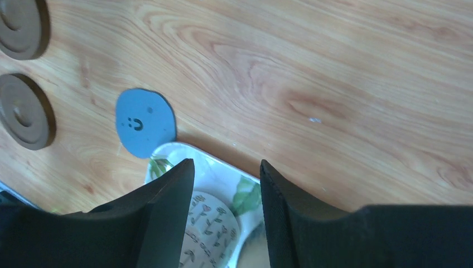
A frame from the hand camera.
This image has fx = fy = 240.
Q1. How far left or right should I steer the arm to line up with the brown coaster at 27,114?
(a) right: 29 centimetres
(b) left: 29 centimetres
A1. b

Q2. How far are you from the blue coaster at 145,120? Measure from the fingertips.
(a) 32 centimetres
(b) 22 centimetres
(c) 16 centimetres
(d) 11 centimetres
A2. c

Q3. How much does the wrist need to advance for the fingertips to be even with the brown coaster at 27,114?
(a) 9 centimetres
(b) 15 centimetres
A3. b

